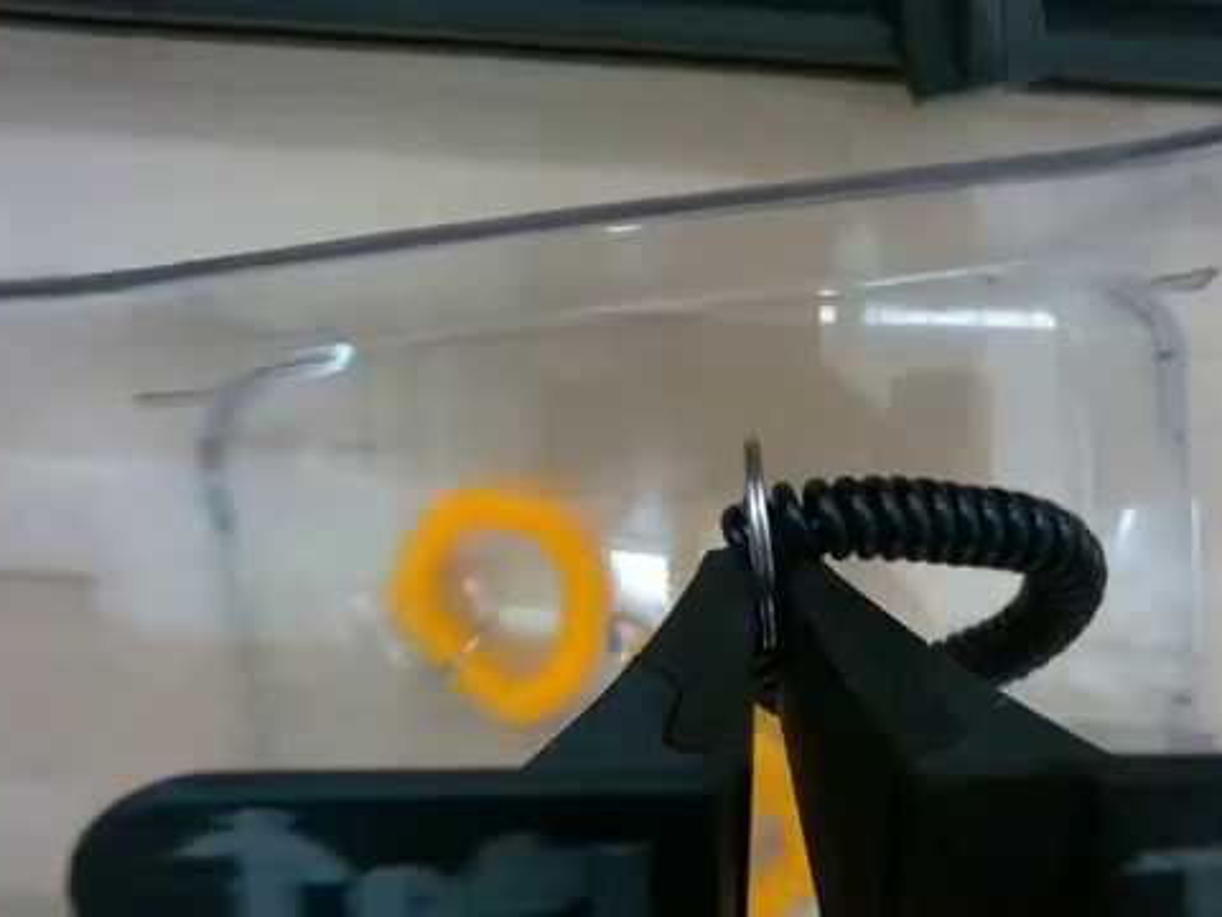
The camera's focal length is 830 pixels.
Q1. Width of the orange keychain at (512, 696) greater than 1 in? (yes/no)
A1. Yes

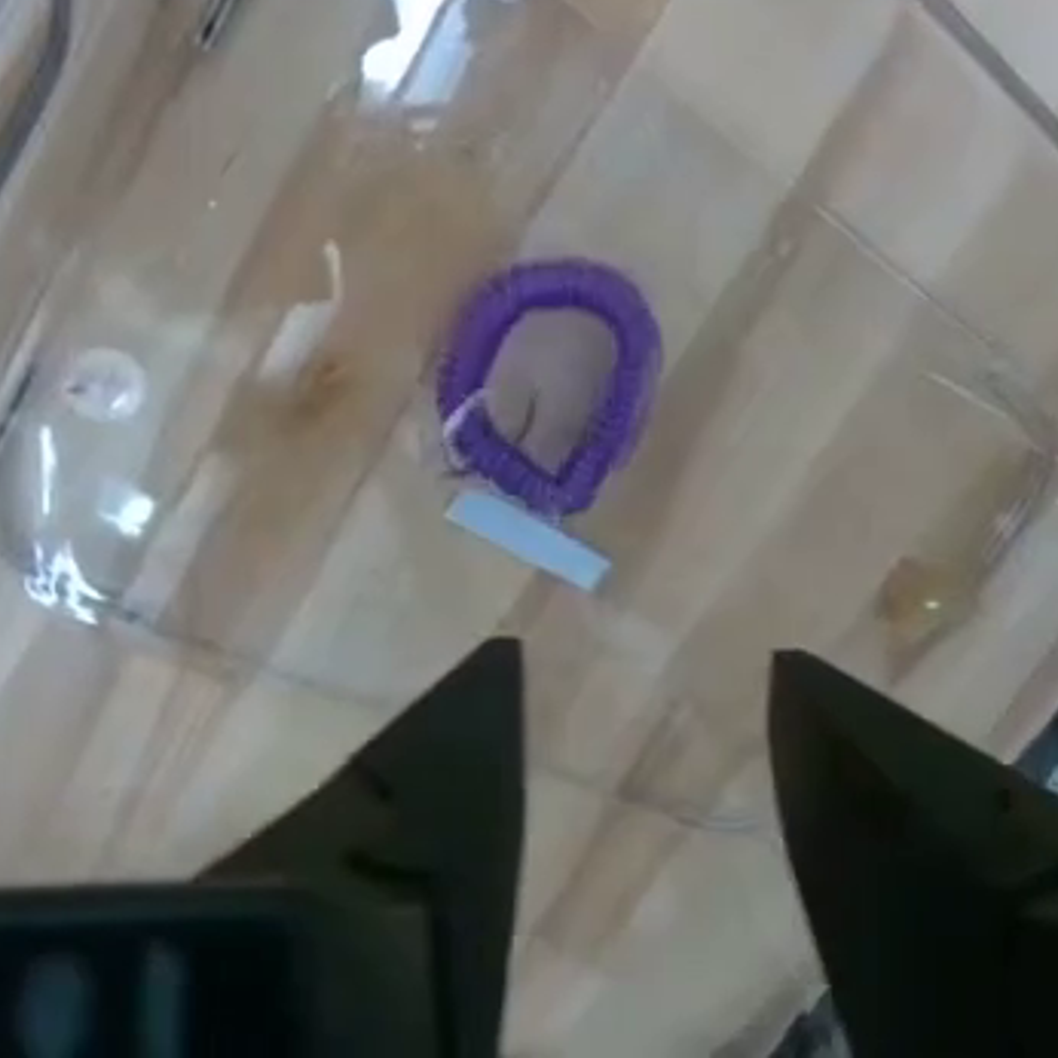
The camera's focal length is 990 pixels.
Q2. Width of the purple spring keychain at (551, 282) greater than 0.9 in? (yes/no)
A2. Yes

